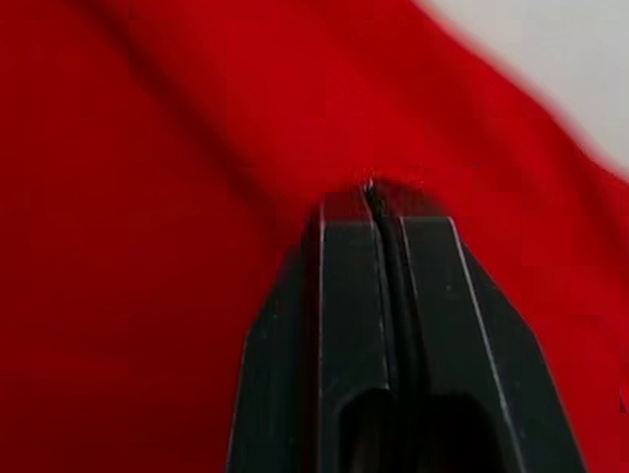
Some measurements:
Input: The spot at pixel (339, 241): less than 3.1 centimetres from camera? (yes/no)
Output: No.
Input: The spot at pixel (381, 238): less than 12 centimetres from camera? (yes/no)
Output: Yes.
Input: The spot at pixel (404, 217): less than 3 centimetres from camera? (yes/no)
Output: No.
